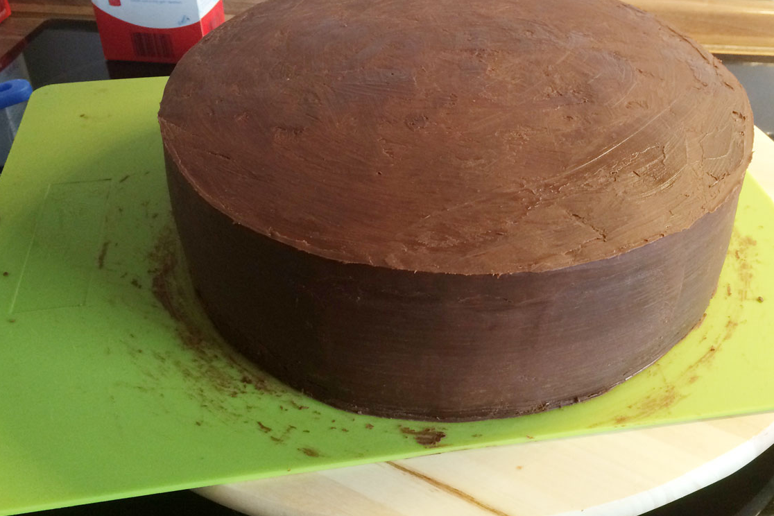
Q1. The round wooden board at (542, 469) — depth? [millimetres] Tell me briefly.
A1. The depth is 500mm.

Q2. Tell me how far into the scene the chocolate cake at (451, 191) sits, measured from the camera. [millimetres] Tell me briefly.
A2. Around 482mm.

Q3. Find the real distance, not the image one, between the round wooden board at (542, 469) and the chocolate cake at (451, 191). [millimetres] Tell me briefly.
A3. Best guess: 128mm.

